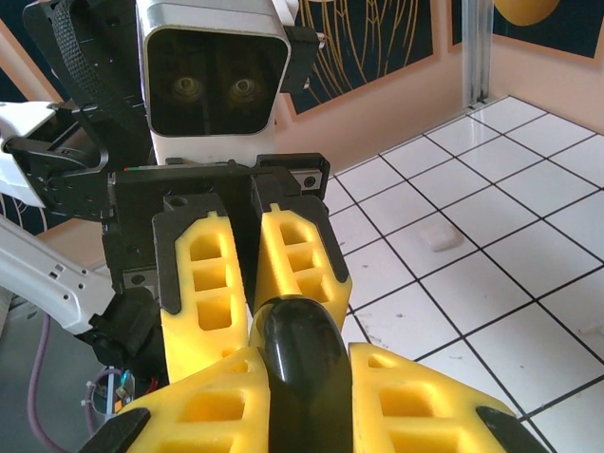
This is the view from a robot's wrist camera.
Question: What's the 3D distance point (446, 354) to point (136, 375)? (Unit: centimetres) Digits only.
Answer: 39.9

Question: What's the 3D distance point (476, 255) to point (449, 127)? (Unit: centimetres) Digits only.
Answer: 33.6

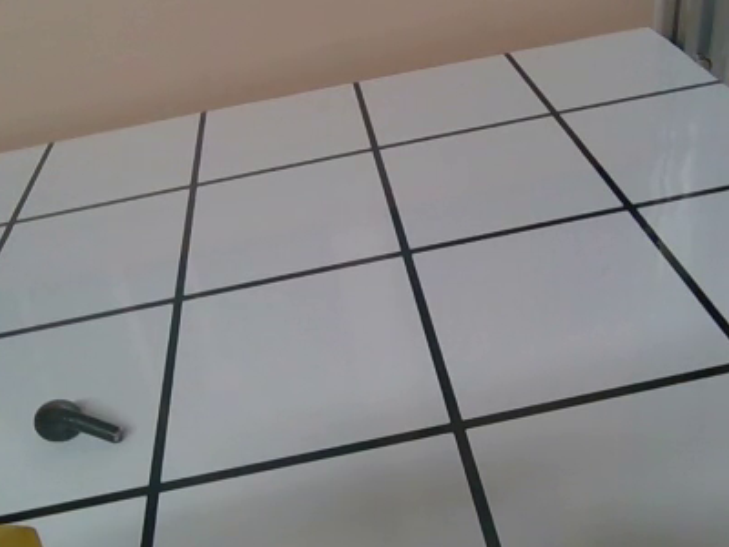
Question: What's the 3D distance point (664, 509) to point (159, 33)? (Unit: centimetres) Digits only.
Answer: 39.6

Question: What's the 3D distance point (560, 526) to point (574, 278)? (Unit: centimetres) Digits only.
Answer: 11.2

